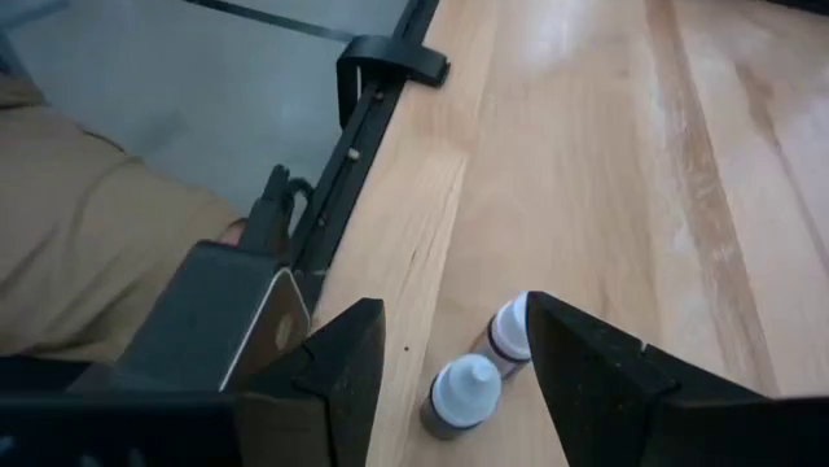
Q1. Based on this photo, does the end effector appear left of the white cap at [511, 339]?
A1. Yes

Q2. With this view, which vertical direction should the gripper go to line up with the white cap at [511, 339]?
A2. Down

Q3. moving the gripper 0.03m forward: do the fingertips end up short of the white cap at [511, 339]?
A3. No

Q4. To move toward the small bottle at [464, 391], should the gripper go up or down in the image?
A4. Down

